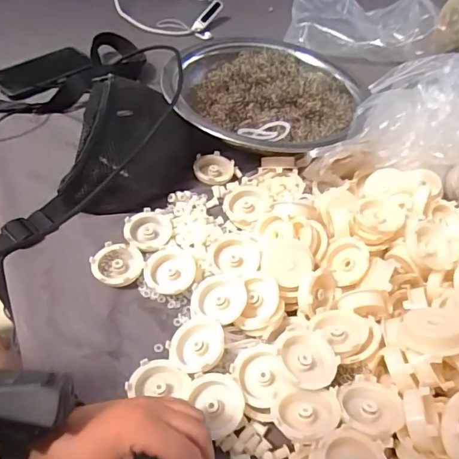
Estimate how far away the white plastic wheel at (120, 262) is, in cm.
48.9
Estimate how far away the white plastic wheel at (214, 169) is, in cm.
60.8
